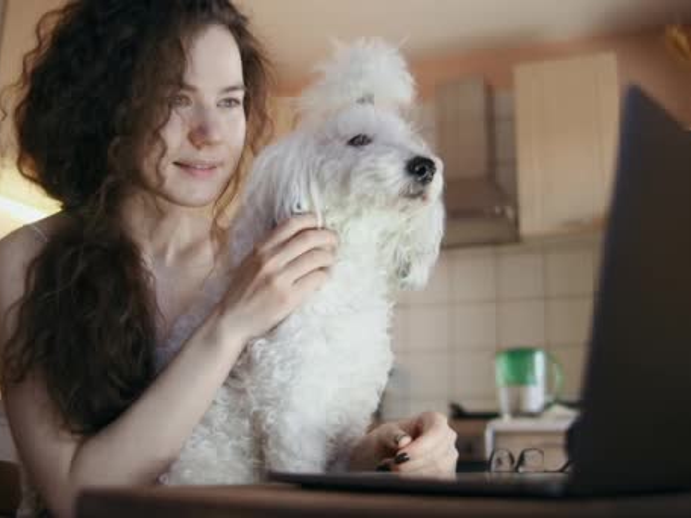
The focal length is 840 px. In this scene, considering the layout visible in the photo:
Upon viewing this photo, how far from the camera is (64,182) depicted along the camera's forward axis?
1.17 meters

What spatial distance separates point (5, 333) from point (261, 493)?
2.27ft

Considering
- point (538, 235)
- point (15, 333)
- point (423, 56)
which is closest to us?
point (15, 333)

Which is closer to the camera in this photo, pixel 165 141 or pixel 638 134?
pixel 638 134

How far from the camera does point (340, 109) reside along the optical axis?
3.53ft

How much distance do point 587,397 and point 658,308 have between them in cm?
7

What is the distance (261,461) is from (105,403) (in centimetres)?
19

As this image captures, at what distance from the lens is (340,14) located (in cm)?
377

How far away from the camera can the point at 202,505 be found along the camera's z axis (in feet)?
1.29

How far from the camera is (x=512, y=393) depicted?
3.32 metres

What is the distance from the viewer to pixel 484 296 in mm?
3836

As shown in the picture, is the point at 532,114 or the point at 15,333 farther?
the point at 532,114

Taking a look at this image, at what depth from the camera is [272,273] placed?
85 cm

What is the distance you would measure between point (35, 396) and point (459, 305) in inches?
120

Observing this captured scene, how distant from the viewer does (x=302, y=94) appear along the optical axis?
1.13 metres

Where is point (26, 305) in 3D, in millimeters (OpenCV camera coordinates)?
(-388, 56, 1010)

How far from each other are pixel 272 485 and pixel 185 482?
0.36 meters

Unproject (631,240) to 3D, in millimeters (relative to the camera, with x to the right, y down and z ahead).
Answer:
(130, -9, 392)

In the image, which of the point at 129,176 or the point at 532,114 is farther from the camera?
the point at 532,114

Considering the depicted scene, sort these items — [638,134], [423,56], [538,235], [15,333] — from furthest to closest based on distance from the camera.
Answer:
1. [423,56]
2. [538,235]
3. [15,333]
4. [638,134]

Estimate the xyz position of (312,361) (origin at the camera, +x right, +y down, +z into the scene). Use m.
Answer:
(-0.04, 0.11, 0.91)

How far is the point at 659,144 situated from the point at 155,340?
2.53ft

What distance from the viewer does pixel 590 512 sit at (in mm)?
356
